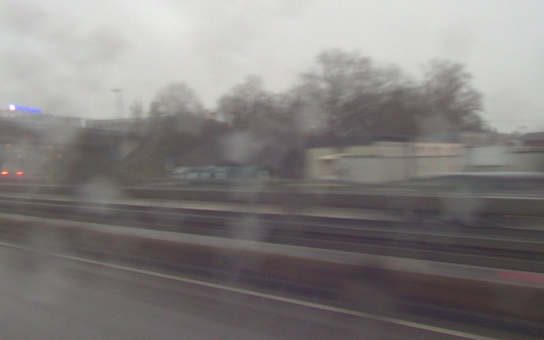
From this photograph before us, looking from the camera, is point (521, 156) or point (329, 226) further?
point (521, 156)

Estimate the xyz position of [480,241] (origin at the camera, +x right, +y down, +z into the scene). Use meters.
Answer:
(2.27, 0.76, 5.81)

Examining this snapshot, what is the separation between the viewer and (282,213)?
8.48 meters

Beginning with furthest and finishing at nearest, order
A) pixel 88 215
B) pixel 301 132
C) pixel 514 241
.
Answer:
pixel 301 132 → pixel 88 215 → pixel 514 241

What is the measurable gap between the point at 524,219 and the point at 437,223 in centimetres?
126

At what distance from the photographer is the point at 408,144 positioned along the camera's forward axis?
46.9 meters

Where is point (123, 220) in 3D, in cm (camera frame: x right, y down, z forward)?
(-281, 92, 1018)

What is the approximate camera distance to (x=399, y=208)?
22.0ft

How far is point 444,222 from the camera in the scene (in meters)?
6.80

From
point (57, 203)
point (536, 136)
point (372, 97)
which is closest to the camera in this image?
point (57, 203)

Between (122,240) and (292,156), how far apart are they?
120 feet

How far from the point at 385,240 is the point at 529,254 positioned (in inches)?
65.7

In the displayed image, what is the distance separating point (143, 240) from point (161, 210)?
59.4 inches

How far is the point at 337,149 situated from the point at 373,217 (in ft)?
120

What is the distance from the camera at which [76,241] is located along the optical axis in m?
11.0

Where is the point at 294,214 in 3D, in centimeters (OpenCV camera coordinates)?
(36, 66, 821)

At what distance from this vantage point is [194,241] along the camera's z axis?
1173cm

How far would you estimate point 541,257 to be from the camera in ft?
17.4

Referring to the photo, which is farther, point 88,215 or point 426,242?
point 88,215

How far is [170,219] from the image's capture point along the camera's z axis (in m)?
9.27

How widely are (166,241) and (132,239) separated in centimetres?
71

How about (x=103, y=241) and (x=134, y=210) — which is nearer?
(x=134, y=210)

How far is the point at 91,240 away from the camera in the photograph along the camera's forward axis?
37.3ft
